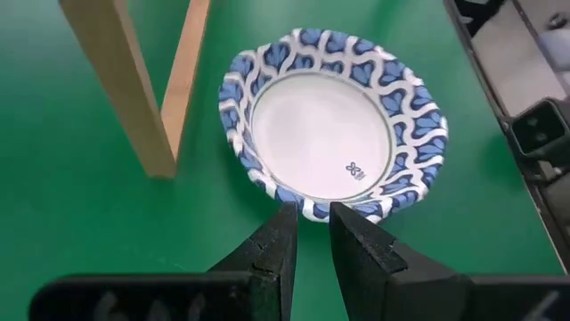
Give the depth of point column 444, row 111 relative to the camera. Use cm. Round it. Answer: roughly 31 cm
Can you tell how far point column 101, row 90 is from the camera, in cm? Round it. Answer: roughly 24 cm
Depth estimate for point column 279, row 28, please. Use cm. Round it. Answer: roughly 32 cm
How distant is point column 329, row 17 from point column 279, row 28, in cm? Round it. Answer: roughly 7 cm
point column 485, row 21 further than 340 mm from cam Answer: yes
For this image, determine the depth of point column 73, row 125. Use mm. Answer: roughly 223 mm
